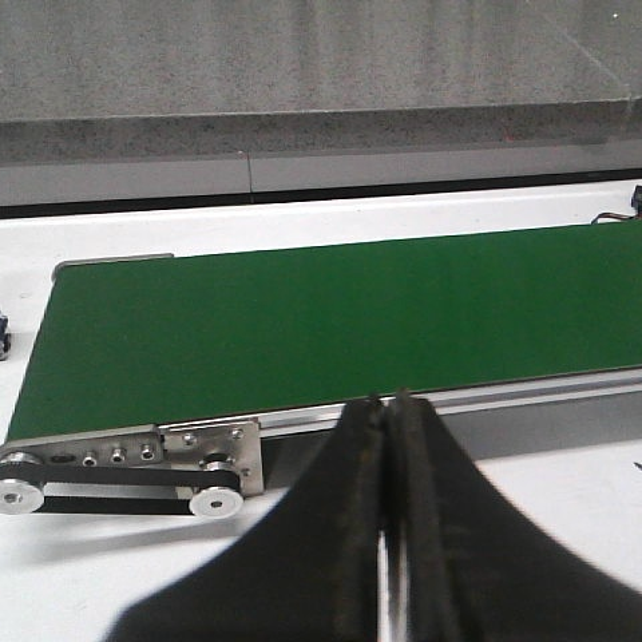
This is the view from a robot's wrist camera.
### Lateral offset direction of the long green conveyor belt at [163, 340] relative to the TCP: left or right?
I'm going with left.

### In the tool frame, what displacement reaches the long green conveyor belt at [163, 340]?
Shift 13.2 cm to the left, 9.6 cm down and 27.3 cm forward.

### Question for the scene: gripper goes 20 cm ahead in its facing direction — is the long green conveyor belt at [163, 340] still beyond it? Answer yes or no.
yes

